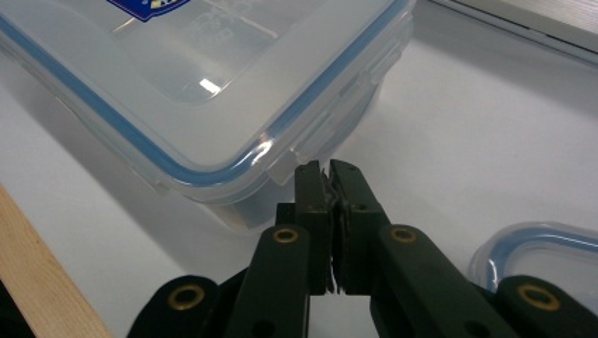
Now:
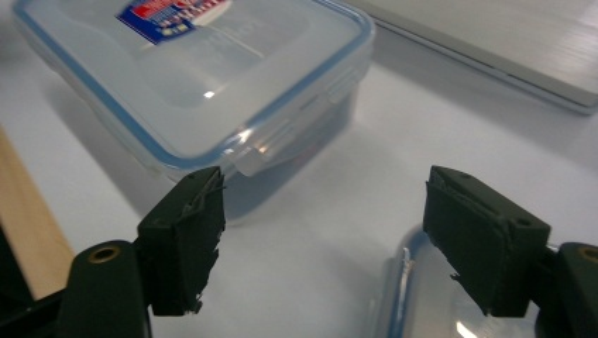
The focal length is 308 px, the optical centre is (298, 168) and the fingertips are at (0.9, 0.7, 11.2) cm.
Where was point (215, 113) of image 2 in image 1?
[233, 109]
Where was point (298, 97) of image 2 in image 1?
[333, 83]
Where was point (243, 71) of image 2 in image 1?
[257, 54]
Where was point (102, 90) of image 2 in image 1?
[83, 87]
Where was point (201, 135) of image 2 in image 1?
[219, 140]
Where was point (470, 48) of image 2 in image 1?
[503, 7]
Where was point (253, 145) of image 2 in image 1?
[287, 148]
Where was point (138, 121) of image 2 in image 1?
[136, 125]
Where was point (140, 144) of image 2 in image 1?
[141, 154]
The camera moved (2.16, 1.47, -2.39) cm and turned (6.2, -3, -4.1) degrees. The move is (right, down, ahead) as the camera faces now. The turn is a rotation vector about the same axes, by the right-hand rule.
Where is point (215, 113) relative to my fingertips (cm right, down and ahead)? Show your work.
Same point in image 1: (233, 109)
Lens distortion: small
Without the rotation = (233, 109) rotated by (-6.2, 3, 4.1) degrees = (254, 140)
Parallax in x = 254 − 215 = 39 px
Pixels from centre = 254 − 298 = -44 px
Depth = (focal length × move right − pixels from centre × move ahead) / parallax = (308 × 2.16 − (-44) × (-2.39)) / 39 = (665.28 − 105.16) / 39 = 560.12 / 39 = 14.4 cm
Right of the camera = (x − centre x) × depth / focal length = (215 − 298) × 14.4 / 308 = -3.9 cm
Down from the camera = (y − centre y) × depth / focal length = (113 − 168) × 14.4 / 308 = -2.6 cm
Offset = (right, down, depth) − fingertips = (-3.9, -2.6, 14.4) − (0.9, 0.7, 11.2) = (-4.8, -3.3, 3.2) cm
Is that point where the fingertips would close? no
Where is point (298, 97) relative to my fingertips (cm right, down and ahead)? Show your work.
Same point in image 1: (333, 83)
Lens distortion: small
Without the rotation = (333, 83) rotated by (-6.2, 3, 4.1) degrees = (353, 121)
Parallax in x = 353 − 298 = 55 px
Pixels from centre = 353 − 298 = 55 px
Depth = (focal length × move right − pixels from centre × move ahead) / parallax = (308 × 2.16 − 55 × (-2.39)) / 55 = (665.28 − (-131.45)) / 55 = 796.73 / 55 = 14.5 cm
Right of the camera = (x − centre x) × depth / focal length = (298 − 298) × 14.5 / 308 = 0.0 cm
Down from the camera = (y − centre y) × depth / focal length = (97 − 168) × 14.5 / 308 = -3.3 cm
Offset = (right, down, depth) − fingertips = (0.0, -3.3, 14.5) − (0.9, 0.7, 11.2) = (-0.9, -4.0, 3.3) cm
Is that point where the fingertips would close? no
